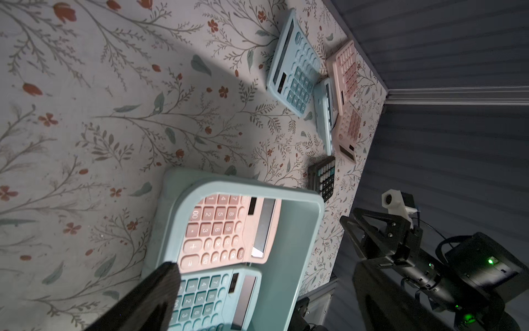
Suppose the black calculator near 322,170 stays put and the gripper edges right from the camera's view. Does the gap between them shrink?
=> Yes
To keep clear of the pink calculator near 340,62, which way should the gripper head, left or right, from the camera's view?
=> Left
